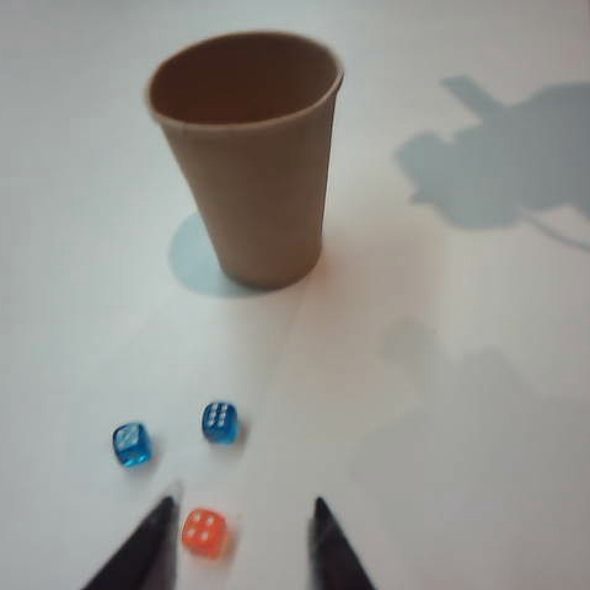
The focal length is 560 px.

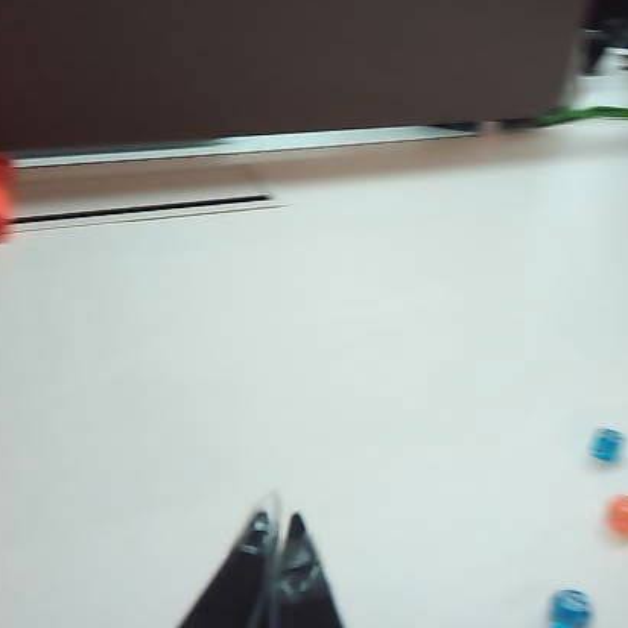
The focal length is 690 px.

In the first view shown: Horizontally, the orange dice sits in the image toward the left.
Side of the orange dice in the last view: right.
